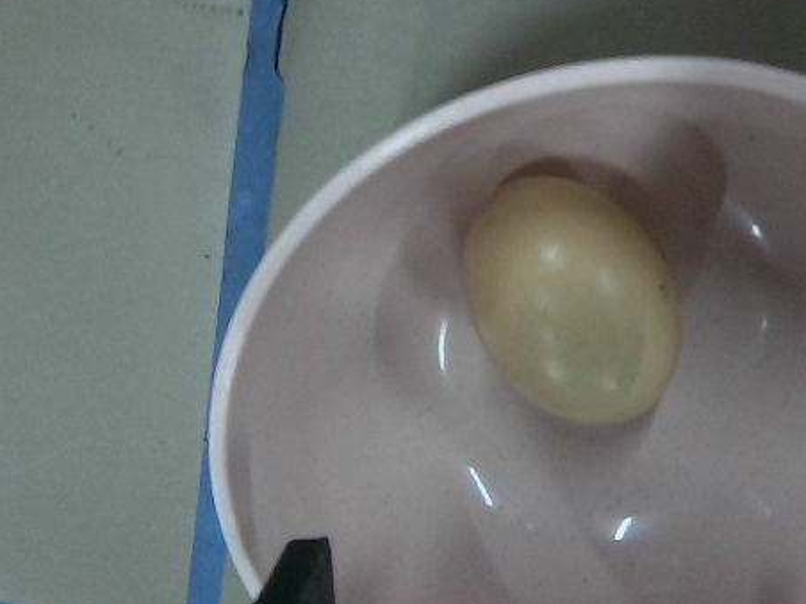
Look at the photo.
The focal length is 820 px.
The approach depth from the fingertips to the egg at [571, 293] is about 1.5cm.
